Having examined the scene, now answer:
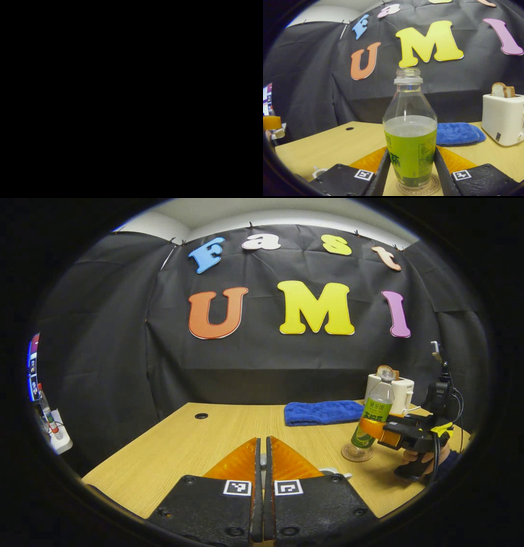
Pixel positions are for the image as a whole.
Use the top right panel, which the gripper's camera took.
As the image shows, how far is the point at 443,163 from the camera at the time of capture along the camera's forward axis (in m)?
0.08

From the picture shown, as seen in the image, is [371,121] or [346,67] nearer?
[371,121]

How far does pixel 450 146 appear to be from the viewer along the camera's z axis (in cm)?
27.9

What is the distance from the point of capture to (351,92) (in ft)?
2.79

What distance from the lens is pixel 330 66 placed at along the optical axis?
103.3 cm

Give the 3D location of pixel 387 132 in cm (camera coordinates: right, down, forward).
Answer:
(-0.7, 4.0, 10.3)

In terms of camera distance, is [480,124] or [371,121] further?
[371,121]

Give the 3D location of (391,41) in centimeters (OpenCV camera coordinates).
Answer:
(-3.8, -44.1, 62.6)

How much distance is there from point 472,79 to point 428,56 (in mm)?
259

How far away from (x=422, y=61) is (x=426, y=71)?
0.07 metres

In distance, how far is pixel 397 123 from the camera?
3.87 inches

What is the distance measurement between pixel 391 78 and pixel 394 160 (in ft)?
1.83

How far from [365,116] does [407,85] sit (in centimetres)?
72.5

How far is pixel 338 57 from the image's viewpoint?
3.389ft

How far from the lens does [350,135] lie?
0.51 meters

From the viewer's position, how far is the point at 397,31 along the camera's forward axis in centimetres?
59.5

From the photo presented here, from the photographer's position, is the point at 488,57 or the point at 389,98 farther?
the point at 389,98
